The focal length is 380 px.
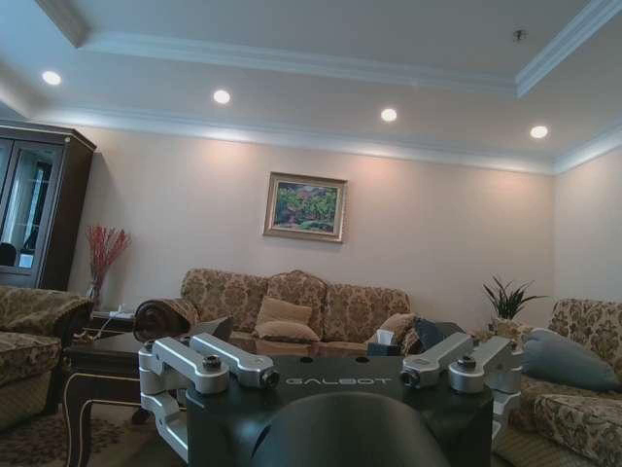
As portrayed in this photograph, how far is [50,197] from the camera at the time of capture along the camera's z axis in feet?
10.953

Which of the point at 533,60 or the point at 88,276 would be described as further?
the point at 88,276

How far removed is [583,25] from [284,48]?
1978 millimetres

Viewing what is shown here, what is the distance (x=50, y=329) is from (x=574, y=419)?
8.305 feet

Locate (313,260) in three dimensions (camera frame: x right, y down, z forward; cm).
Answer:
(7.2, 23.1, 376.1)

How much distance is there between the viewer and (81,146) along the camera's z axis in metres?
3.585

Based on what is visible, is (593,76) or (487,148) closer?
(593,76)

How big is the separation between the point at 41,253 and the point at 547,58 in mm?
4274

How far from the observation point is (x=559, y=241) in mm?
3843

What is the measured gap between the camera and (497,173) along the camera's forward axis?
3.997m

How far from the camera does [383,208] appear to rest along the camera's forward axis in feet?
12.715

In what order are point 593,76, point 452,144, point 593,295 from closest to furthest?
point 593,76
point 593,295
point 452,144

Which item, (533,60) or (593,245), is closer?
(533,60)

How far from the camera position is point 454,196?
3.930 meters

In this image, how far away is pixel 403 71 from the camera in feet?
9.807

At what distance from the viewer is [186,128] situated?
3.925 meters

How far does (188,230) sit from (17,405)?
2127 mm

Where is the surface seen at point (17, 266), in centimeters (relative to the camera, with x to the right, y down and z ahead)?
(-251.2, 25.4, 327.9)

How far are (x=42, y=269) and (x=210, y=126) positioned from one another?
80.03 inches

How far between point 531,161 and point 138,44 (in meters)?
3.918

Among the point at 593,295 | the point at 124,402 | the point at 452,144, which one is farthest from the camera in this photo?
the point at 452,144

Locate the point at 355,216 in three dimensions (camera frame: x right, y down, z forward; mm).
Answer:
(496, -205, 3851)

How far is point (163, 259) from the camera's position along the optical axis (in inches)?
145.48
